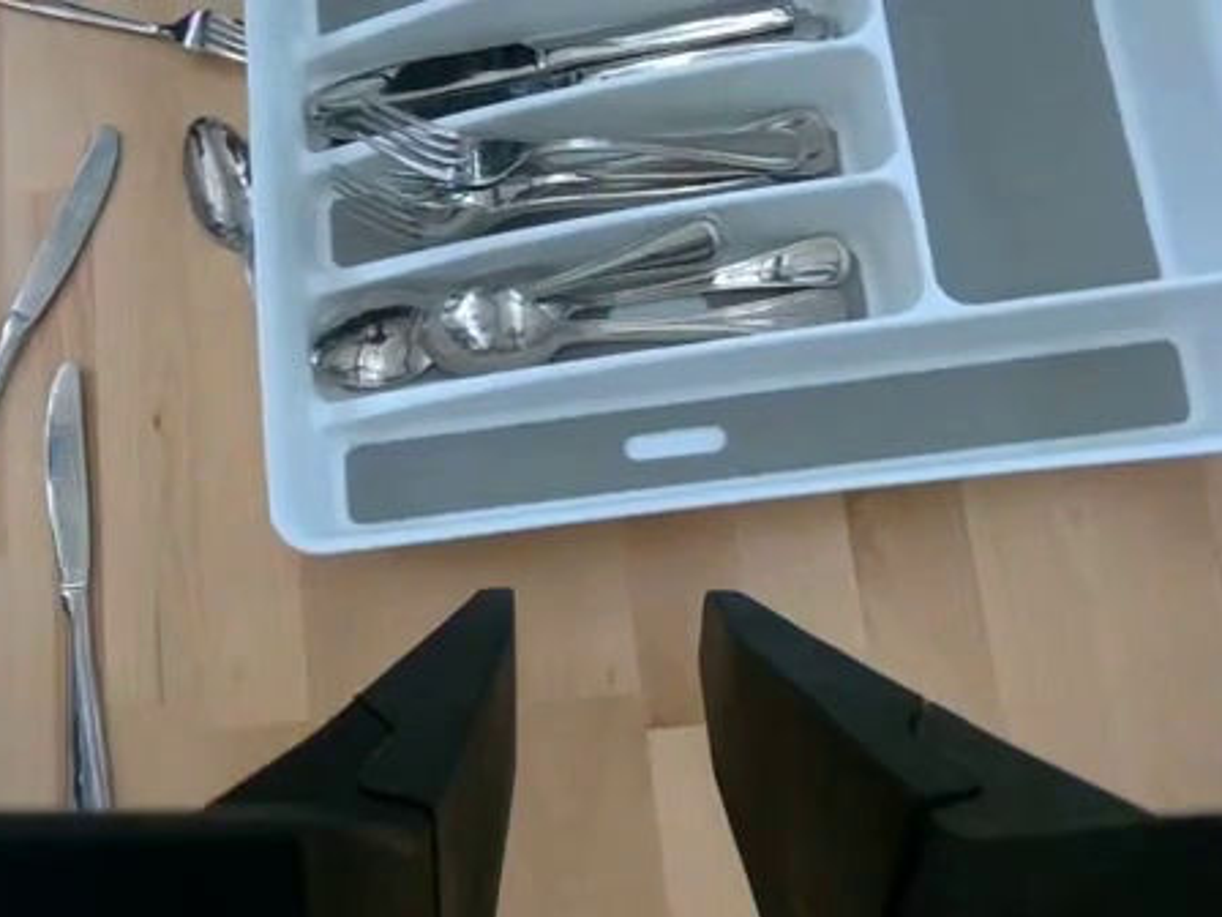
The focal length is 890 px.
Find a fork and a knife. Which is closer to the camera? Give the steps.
Fork: at (456, 159), depth ≈ 39.3 cm
Knife: at (80, 208), depth ≈ 43.3 cm
Comparison: 39.3 < 43.3
Answer: fork
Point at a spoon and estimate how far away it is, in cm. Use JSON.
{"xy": [214, 151], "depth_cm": 40.9}
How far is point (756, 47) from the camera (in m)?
0.385
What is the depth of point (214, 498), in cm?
40.0
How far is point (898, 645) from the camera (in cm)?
35.7
